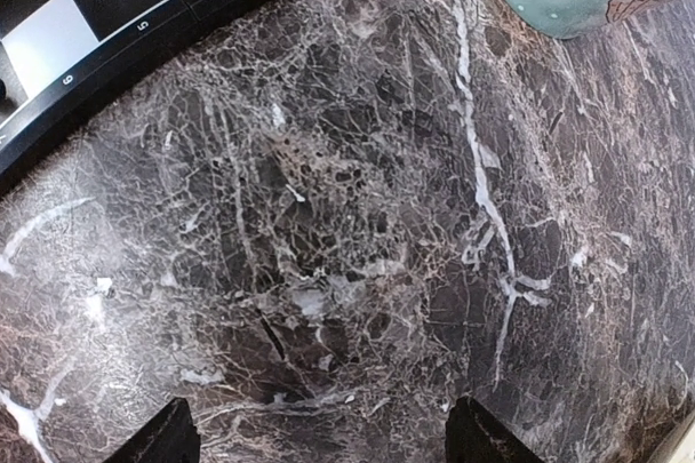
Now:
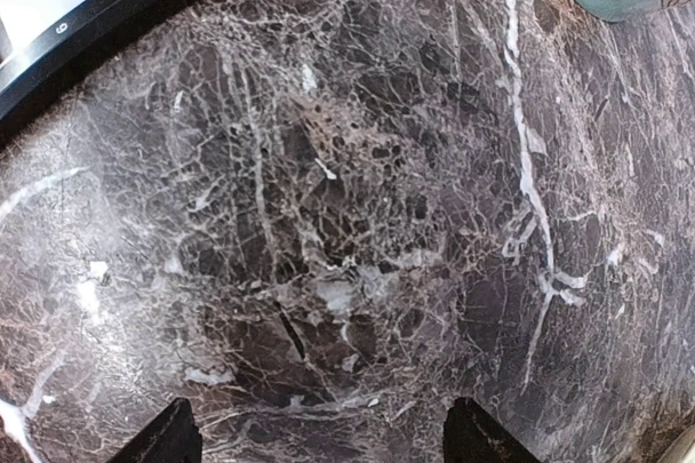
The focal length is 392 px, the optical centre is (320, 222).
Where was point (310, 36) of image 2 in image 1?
[278, 78]
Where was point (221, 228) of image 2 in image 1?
[208, 246]
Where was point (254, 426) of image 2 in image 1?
[243, 422]
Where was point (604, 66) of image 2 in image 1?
[557, 82]
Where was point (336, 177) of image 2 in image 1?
[305, 200]
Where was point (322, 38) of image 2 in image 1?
[289, 79]
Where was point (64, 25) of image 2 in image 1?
[70, 77]
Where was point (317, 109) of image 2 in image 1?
[286, 141]
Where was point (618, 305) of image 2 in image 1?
[587, 305]
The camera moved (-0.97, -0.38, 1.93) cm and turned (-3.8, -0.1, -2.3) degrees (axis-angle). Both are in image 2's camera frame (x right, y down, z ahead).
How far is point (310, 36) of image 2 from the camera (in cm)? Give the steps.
Match in image 1: (278, 78)
Lens distortion: too large to triangulate
Estimated depth: about 11.6 cm
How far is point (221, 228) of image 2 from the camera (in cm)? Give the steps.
Match in image 1: (208, 246)
Lens distortion: small
Without the rotation = (208, 246) rotated by (3.8, 0.1, 2.3) degrees = (209, 215)
Shift in y = 215 - 228 = -13 px
Pixels from centre = 215 - 222 = -7 px
Depth = (focal length * move down - pixels from centre * move ahead) / shift = (392 * (-0.38) - (-7) * 1.93) / (-13) = (-148.96 - (-13.51)) / (-13) = -135.45 / (-13) = 10.4 cm
